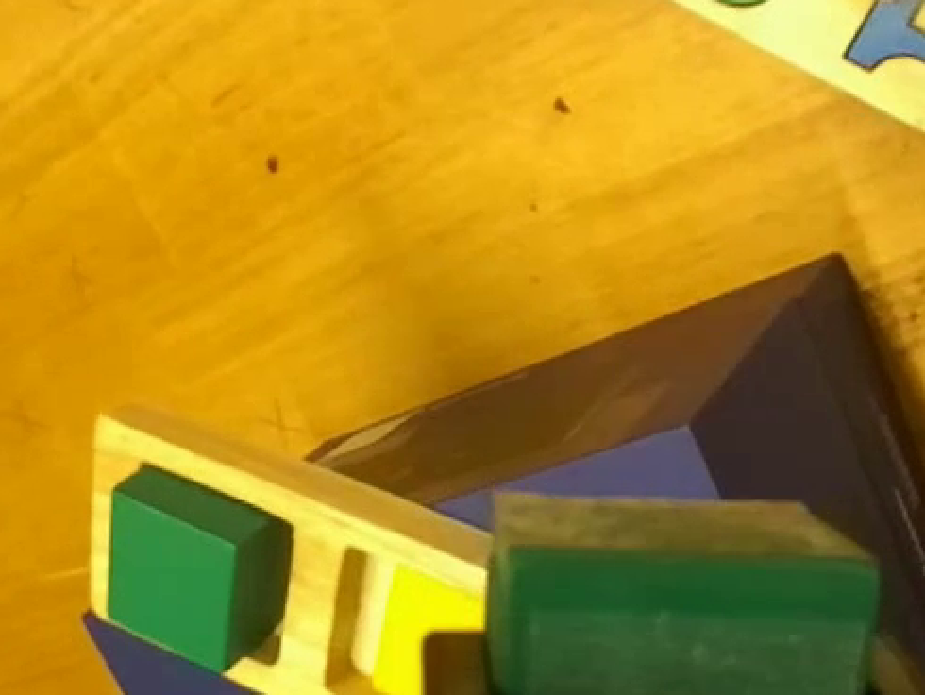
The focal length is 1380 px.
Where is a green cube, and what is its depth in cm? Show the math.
Location: (199, 544)
Endpoints: (110, 537), (281, 608)
Size in pixels = sqrt((281 - 110)^2 + (608 - 537)^2) = 185 px
Physical size ≈ 3.9 cm
Depth = focal length * physical size / size in pixels = 1380 * 3.9 / 185 = 29.1 cm
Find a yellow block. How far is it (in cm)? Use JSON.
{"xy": [416, 592], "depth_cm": 27.6}
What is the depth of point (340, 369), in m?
0.426
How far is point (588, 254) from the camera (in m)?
0.372
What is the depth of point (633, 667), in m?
0.148
